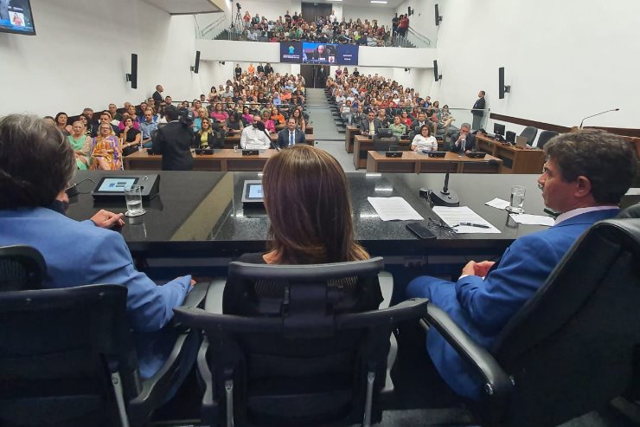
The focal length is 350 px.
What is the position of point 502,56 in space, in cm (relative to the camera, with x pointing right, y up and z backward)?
(462, 396, -889)

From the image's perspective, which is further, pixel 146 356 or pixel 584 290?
pixel 146 356

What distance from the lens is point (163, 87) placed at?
10.8 metres

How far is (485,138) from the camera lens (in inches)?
293

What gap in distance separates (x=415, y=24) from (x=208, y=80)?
9.66 meters

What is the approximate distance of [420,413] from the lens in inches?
59.9

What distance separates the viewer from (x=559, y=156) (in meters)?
1.15

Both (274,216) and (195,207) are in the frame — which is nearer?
(274,216)

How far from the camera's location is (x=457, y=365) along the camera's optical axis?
1.14 meters

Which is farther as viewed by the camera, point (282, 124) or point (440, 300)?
point (282, 124)

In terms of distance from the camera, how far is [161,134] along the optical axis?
4.03 meters

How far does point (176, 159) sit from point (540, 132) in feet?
23.6

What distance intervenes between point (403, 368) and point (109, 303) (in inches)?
55.8

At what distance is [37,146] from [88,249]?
0.97 feet

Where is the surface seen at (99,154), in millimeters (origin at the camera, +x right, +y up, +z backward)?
(-2685, 715, -4273)

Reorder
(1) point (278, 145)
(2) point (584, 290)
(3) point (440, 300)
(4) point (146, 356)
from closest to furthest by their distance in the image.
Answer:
(2) point (584, 290) → (4) point (146, 356) → (3) point (440, 300) → (1) point (278, 145)

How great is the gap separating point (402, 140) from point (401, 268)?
234 inches

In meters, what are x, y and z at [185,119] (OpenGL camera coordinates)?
(-1.58, 1.10, -4.12)

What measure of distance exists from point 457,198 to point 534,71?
25.4ft

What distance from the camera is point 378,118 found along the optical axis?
338 inches

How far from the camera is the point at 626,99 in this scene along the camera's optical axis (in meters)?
5.40

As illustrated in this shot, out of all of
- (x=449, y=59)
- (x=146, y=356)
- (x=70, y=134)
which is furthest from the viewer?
(x=449, y=59)

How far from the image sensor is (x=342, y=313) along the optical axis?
2.14ft
